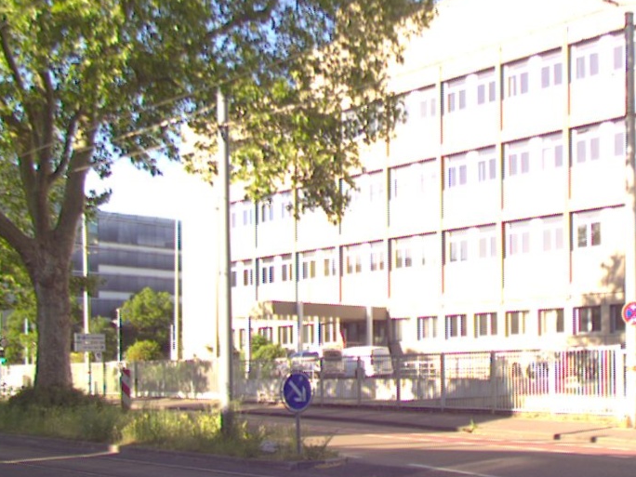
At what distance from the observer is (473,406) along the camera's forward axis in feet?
95.8

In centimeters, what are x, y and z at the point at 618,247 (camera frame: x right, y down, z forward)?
(1637, 48, 4976)

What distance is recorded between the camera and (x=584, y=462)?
48.6 ft

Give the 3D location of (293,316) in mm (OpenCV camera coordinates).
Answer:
(-1415, 4623, 56137)

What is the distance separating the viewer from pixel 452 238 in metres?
59.6

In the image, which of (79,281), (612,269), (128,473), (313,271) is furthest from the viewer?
(313,271)

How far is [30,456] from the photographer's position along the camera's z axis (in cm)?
1792

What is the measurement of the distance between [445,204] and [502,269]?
6161 mm

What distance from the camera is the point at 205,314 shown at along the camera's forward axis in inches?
3019

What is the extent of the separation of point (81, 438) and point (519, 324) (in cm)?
3882

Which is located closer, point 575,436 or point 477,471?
point 477,471

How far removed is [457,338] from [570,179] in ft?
39.2

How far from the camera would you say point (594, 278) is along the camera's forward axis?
50407mm

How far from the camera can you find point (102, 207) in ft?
120

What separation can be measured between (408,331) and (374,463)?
4646 cm

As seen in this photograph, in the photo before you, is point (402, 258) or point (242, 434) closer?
point (242, 434)

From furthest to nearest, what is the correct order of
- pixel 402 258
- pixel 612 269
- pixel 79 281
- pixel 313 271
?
pixel 313 271 → pixel 402 258 → pixel 612 269 → pixel 79 281

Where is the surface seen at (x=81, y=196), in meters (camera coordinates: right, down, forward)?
(-6.48, -1.05, 26.54)

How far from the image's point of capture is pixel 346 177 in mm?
24987

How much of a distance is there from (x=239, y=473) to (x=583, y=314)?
4186cm

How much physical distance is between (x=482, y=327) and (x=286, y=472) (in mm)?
48273

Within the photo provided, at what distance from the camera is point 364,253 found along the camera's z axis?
64246 millimetres

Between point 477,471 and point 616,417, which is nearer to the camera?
point 477,471
